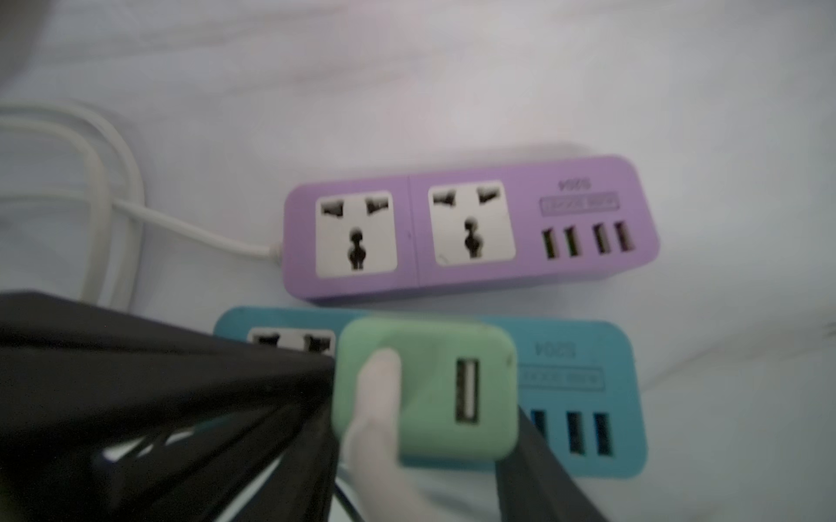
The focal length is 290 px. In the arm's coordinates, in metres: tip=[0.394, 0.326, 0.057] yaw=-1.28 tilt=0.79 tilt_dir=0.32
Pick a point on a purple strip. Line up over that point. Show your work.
Purple strip: at (470, 231)
Where the gripper would land: (412, 398)
Gap right in the picture ≈ 0.025 m
Gap up in the picture ≈ 0.067 m
Picture right, in the arm's axes = (cos(yaw), sin(yaw)) = (cos(-1.28), sin(-1.28)) = (0.287, -0.958)
Picture up, in the arm's axes = (-sin(yaw), cos(yaw)) = (0.958, 0.287)
Move = gap right × picture right + gap up × picture up = 0.025 × (0.287, -0.958) + 0.067 × (0.958, 0.287) = (0.071, -0.005) m
Goal = tip + move = (0.394, 0.326) + (0.071, -0.005) = (0.465, 0.321) m
Distance to move = √(0.071² + (-0.005)²) = 0.071 m
Lined up before moving (within 0.02 m)? 0.071 ≥ 0.02, so no
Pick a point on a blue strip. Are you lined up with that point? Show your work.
Blue strip: at (588, 361)
Where the gripper would land: (412, 398)
Gap right in the picture ≈ 0.065 m
Gap up in the picture ≈ 0.016 m
Picture right, in the arm's axes = (cos(yaw), sin(yaw)) = (cos(-1.28), sin(-1.28)) = (0.287, -0.958)
Picture up, in the arm's axes = (-sin(yaw), cos(yaw)) = (0.958, 0.287)
Move = gap right × picture right + gap up × picture up = 0.065 × (0.287, -0.958) + 0.016 × (0.958, 0.287) = (0.034, -0.058) m
Goal = tip + move = (0.394, 0.326) + (0.034, -0.058) = (0.428, 0.268) m
Distance to move = √(0.034² + (-0.058)²) = 0.067 m
Lined up (within 0.02 m)? 0.067 ≥ 0.02, so no
